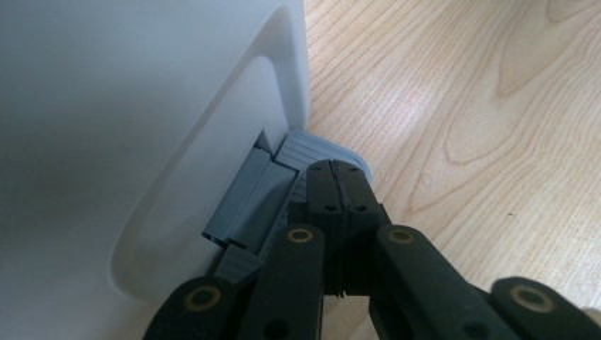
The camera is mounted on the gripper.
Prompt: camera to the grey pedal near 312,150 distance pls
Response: Somewhere near 11.1 centimetres.

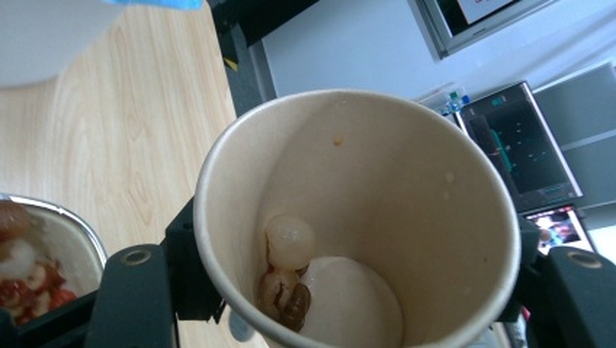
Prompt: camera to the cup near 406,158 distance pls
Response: Somewhere near 10.0 centimetres.

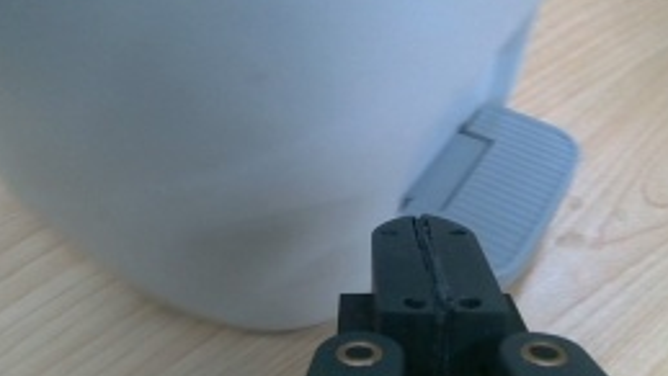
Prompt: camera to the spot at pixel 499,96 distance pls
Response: Somewhere near 19.4 centimetres.

